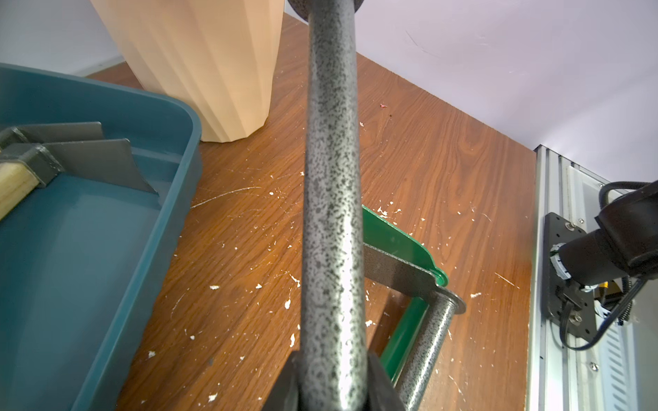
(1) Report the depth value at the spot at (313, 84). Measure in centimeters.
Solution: roughly 9.9 cm
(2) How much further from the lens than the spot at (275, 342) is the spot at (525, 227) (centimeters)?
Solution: roughly 16.4 cm
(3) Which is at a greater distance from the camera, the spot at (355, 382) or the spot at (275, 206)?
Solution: the spot at (275, 206)
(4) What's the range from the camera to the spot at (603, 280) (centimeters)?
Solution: roughly 29.8 cm
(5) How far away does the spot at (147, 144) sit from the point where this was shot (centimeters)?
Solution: roughly 30.1 cm
